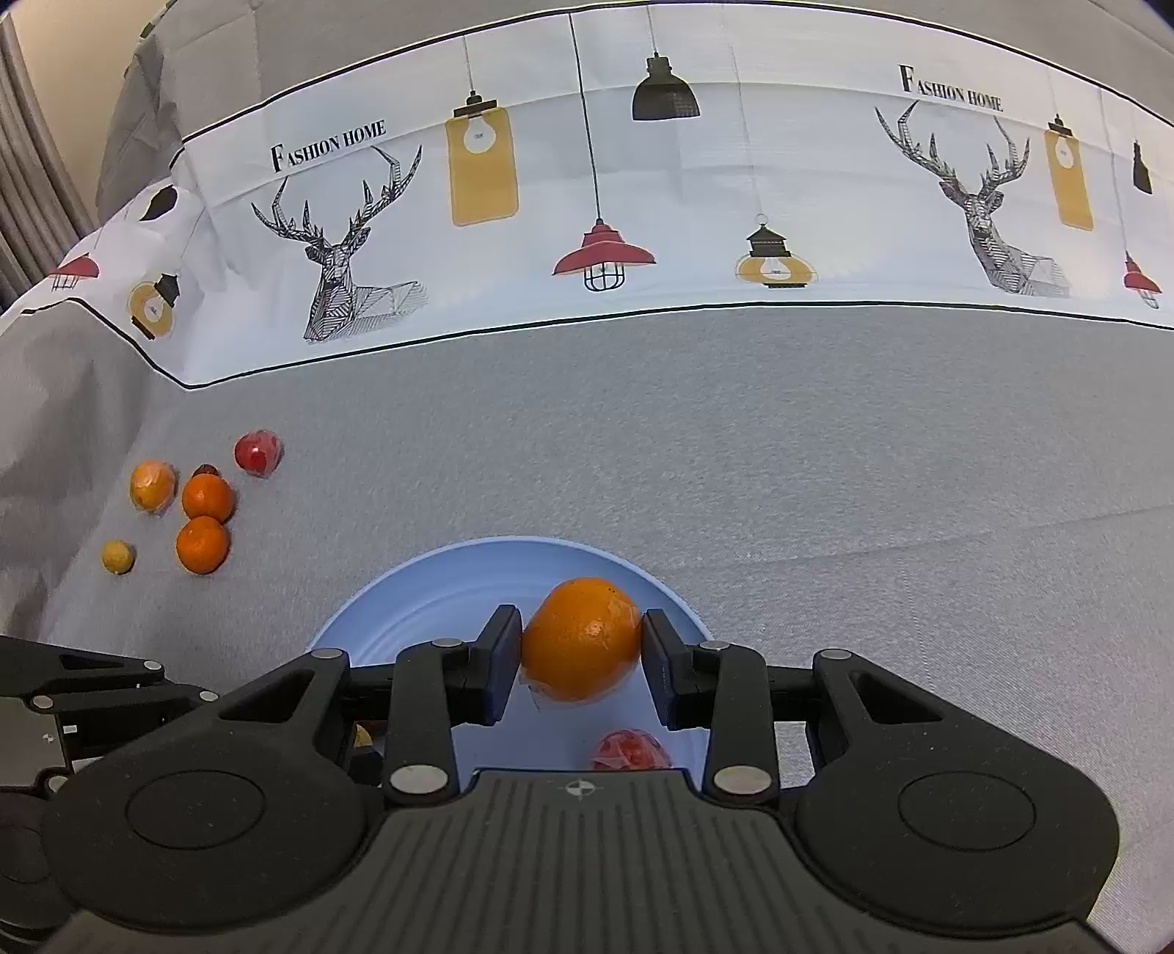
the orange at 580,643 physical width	1.1 in
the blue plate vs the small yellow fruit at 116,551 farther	the small yellow fruit
